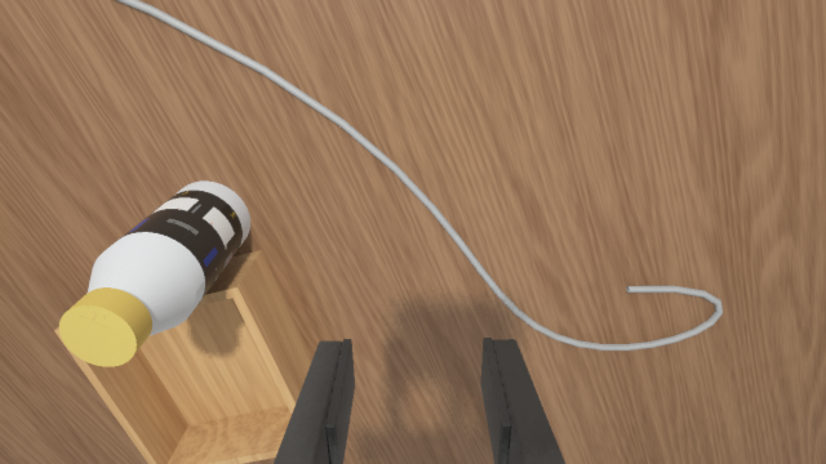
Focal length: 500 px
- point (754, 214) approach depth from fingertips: 16 cm
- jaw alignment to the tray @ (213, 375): 14 cm left, 14 cm down
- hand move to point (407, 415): 1 cm left, 18 cm down, 16 cm forward
